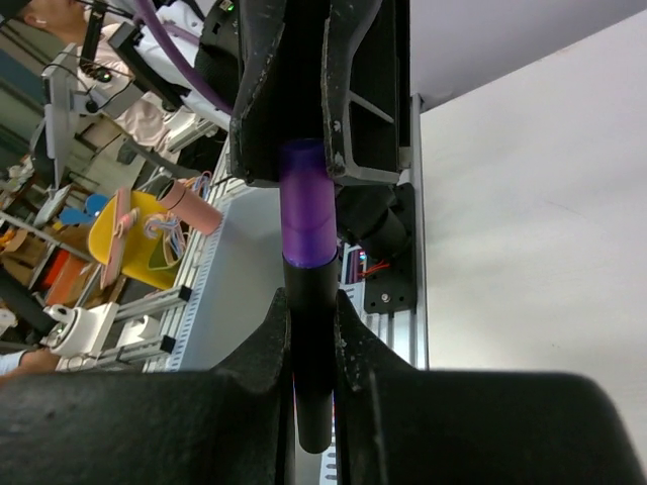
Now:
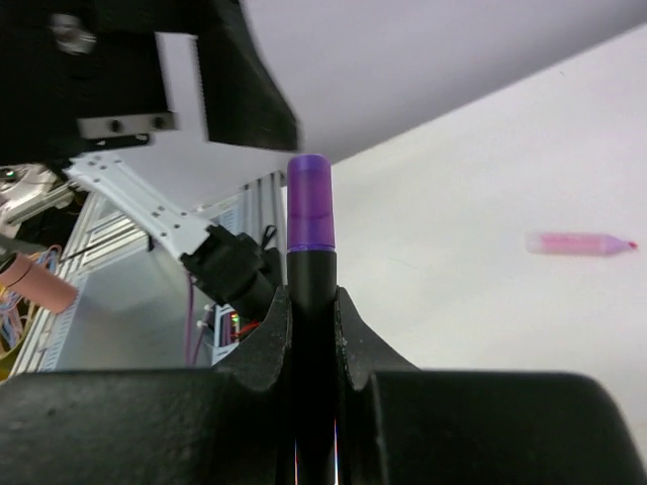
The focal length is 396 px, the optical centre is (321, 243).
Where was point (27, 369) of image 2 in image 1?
[185, 283]
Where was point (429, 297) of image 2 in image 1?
[601, 256]
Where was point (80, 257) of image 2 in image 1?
[224, 184]
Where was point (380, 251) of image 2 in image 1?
[539, 193]
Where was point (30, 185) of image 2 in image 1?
[186, 114]
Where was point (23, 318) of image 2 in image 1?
[185, 234]
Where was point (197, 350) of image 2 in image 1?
hidden
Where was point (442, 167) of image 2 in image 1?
[645, 81]
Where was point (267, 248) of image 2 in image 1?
[400, 183]
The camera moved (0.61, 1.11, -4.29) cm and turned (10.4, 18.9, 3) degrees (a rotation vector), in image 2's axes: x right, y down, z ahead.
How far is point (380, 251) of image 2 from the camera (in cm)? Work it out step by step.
In image 1: (539, 193)
Lens distortion: small
Without the rotation = (539, 193) rotated by (-10.4, -18.9, -3) degrees = (388, 260)
Disparity in y = 260 - 251 = 9 px, too small to triangulate
Depth by eye ≈ 55.5 cm
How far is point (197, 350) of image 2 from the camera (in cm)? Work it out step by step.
In image 1: hidden, so can't triangulate
Depth by eye ≈ 57.8 cm
